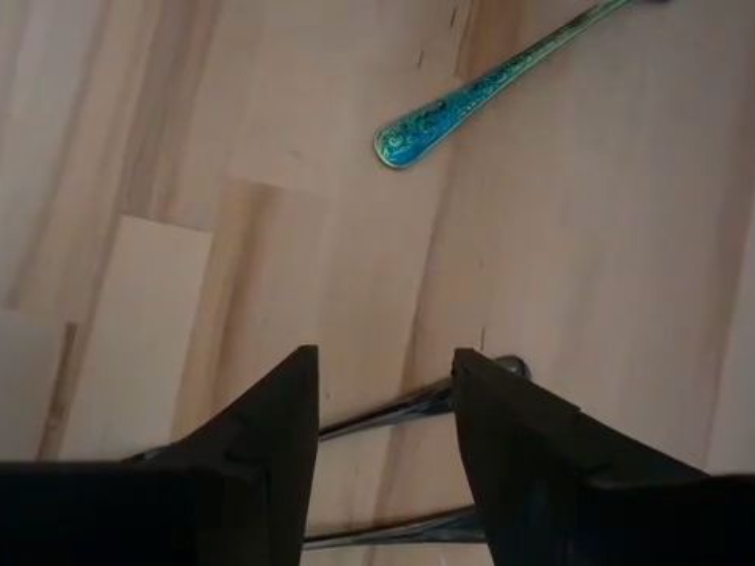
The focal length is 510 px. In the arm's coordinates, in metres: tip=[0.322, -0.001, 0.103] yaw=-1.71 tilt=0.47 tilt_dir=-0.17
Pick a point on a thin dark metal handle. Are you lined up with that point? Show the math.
Thin dark metal handle: at (427, 403)
Spot straight below the gripper: (372, 364)
Gap right in the image: about 0.024 m
Gap up in the image: about -0.017 m
Image right, in the arm's axes = (cos(yaw), sin(yaw)) = (cos(-1.71), sin(-1.71)) = (-0.139, -0.990)
Image up, in the arm's axes = (-sin(yaw), cos(yaw)) = (0.990, -0.139)
Move = gap right * image right + gap up * image up = 0.024 * (-0.139, -0.990) + (-0.017) * (0.990, -0.139) = (-0.020, -0.021) m
New position = tip + move = (0.322, -0.001) + (-0.020, -0.021) = (0.302, -0.022) m
Distance to move = sqrt((-0.020)^2 + (-0.021)^2) = 0.029 m
Lined up (within 0.02 m)? 0.029 >= 0.02, so no
